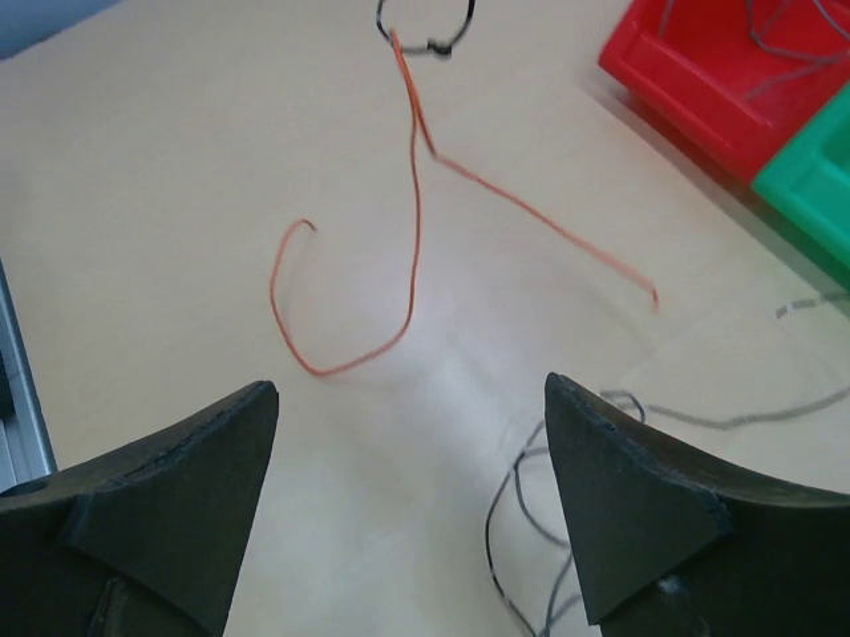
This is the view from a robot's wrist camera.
What left-right shift would put the TCP in line with the green plastic bin seen at column 804, row 182? Answer in centimetres. No need to be exact. Tell me briefly.
For the green plastic bin seen at column 804, row 182: 19 cm to the right.
Compute the lateral displacement of the red plastic bin seen at column 700, row 72 from the center of the fingertips. Answer in centimetres. No need to be exact. Tell me briefly.
Looks like 15 cm to the right.
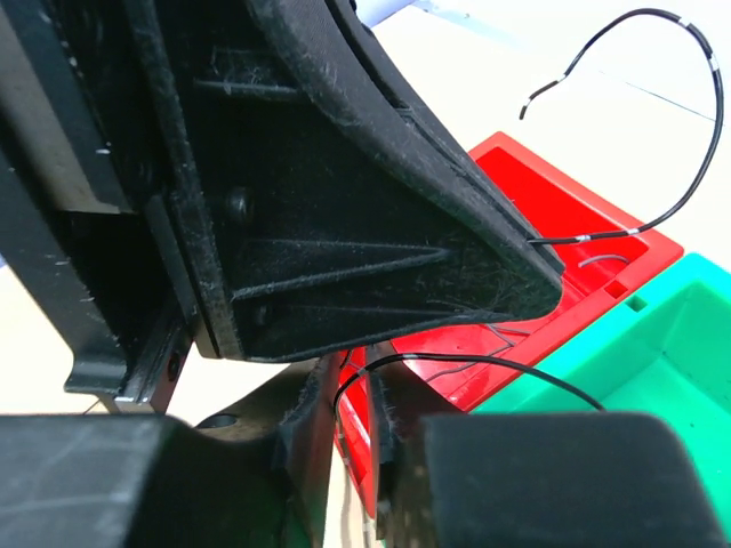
What left-right shift would put the TCP in line with the red plastic bin seen at column 562, row 208? Answer in centimetres. No need to be exact. Tell me briefly.
For the red plastic bin seen at column 562, row 208: 11 cm to the right.
Compute the lateral displacement of the green plastic bin seen at column 653, row 356 from the center of the fingertips. Answer in centimetres. No need to be exact. Tell me briefly.
Looks like 15 cm to the right.
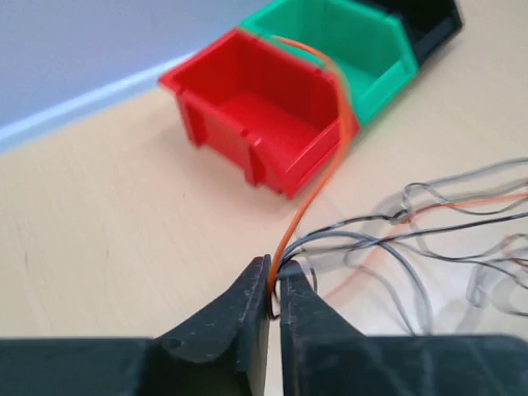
What left-right shift would put the TCP in line with the red plastic bin seen at column 254, row 102? Answer in centimetres. No need to be exact. Tell me briefly.
For the red plastic bin seen at column 254, row 102: 4 cm to the left.
Compute the lateral displacement of the green plastic bin seen at column 364, row 39 from the center of the fingertips. Answer in centimetres. No need to be exact. Tell me briefly.
Looks like 10 cm to the right.
